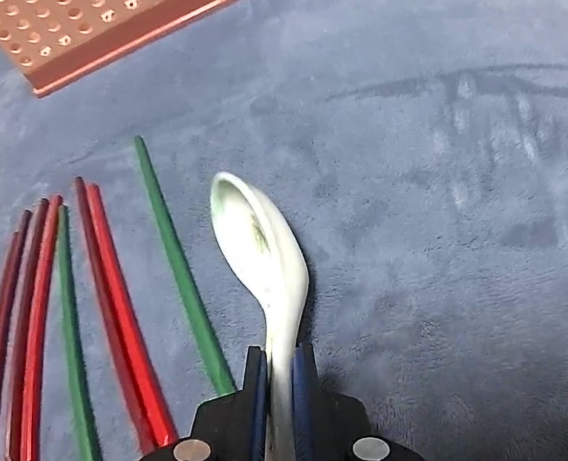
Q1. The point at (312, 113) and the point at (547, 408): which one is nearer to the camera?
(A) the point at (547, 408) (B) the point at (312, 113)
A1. (A)

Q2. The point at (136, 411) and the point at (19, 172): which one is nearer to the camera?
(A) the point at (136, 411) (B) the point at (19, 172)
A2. (A)

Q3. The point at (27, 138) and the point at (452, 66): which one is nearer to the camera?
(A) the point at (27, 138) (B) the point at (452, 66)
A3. (B)

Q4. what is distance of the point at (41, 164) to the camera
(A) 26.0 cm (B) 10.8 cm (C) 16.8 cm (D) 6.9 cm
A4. (A)

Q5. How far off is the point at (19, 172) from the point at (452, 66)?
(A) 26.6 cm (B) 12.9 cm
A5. (A)

